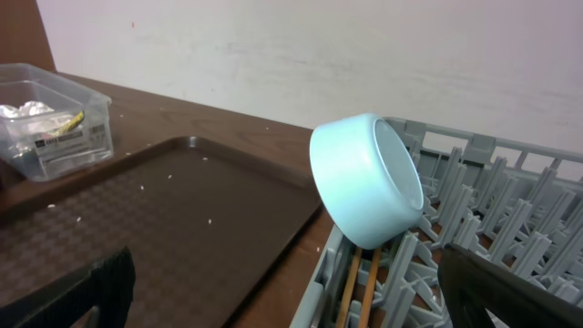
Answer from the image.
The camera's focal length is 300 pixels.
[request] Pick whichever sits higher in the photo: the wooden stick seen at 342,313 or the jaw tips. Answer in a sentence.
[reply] In the photo, the jaw tips appear higher than the wooden stick seen at 342,313.
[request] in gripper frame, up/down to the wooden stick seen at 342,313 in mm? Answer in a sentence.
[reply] Aligning the fingers with the wooden stick seen at 342,313, as seen in the wrist camera, takes a vertical move of 147 mm down.
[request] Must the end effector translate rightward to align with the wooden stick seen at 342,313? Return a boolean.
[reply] true
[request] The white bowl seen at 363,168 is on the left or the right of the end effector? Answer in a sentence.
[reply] Relative to the end effector, the white bowl falls on the right.
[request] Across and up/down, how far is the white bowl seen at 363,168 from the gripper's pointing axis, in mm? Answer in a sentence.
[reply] The sideways and vertical offset from the gripper's axis to the white bowl seen at 363,168 is 52 mm right and 20 mm down.
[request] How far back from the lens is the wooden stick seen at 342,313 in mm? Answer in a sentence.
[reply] The depth of the wooden stick seen at 342,313 is 247 mm.
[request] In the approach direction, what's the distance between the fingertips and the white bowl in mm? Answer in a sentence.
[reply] For the fingertips to be even with the white bowl, the arm must advance 119 mm.
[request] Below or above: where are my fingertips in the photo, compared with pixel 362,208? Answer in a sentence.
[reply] The fingertips appear below pixel 362,208 in the photo.
